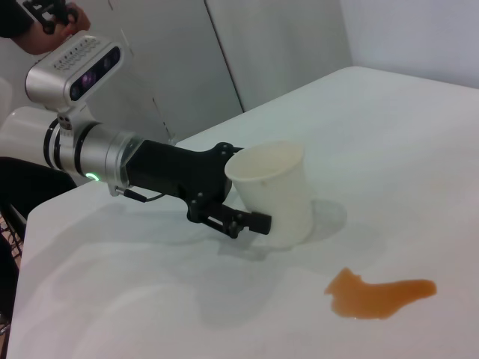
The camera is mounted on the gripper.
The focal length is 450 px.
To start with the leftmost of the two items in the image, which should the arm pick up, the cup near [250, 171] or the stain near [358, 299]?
the cup
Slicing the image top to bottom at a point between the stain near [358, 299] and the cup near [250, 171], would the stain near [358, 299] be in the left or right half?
right
